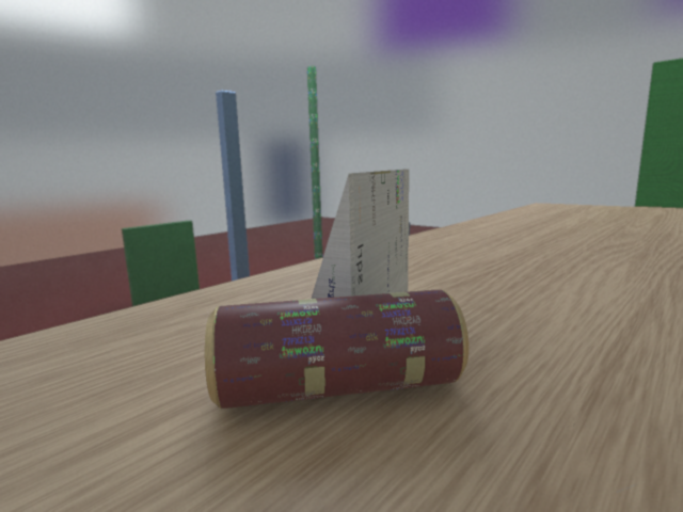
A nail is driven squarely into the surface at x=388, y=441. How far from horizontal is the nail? 90°
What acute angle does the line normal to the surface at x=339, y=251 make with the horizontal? 0°
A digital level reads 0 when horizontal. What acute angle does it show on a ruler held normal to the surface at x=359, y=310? 63°
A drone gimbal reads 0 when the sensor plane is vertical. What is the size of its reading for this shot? 12°
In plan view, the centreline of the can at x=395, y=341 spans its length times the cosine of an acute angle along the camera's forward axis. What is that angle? 81°
